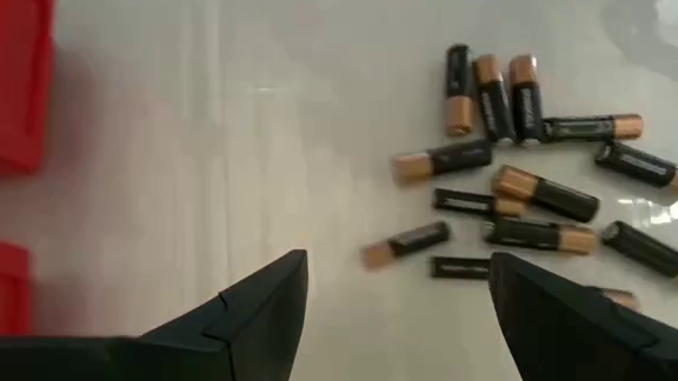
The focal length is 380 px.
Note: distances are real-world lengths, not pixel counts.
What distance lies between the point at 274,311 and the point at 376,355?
10.6cm

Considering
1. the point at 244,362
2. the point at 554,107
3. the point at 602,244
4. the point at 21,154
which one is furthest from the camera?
the point at 554,107

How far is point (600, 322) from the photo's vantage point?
6.2 cm

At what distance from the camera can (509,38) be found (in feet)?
0.713

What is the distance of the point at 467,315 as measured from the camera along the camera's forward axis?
173mm

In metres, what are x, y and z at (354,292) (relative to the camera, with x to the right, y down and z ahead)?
(0.008, 0.048, 0.177)

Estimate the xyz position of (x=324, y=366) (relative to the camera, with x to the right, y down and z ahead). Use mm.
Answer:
(-7, 79, 168)

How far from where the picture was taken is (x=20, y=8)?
17.3 centimetres

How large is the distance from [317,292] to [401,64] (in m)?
0.131

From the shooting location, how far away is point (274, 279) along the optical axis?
0.283ft

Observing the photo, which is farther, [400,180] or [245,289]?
[400,180]

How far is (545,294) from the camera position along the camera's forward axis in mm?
75

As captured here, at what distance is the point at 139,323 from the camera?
174 mm

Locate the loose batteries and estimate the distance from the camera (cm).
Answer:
(538,188), 17.8 cm

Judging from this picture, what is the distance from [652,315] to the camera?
0.172 m

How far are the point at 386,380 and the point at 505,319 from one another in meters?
0.093

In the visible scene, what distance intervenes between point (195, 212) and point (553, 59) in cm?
21.2

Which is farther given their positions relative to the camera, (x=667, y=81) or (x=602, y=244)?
(x=667, y=81)
